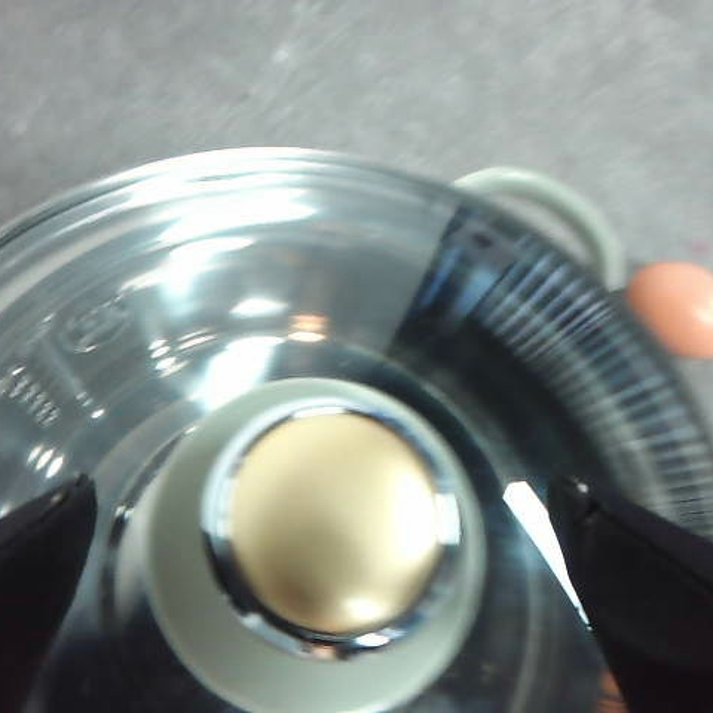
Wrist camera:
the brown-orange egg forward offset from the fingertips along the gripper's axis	0.213 metres
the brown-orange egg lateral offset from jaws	0.186 metres to the right
